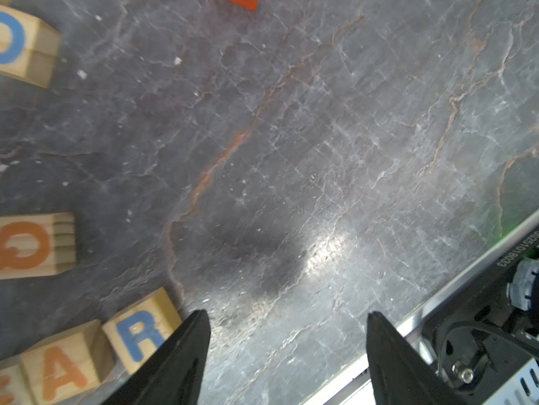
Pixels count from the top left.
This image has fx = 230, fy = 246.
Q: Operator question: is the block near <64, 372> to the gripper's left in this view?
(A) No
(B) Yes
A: B
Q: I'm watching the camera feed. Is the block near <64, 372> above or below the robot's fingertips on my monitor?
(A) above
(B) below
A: B
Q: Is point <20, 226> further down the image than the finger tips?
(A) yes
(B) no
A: B
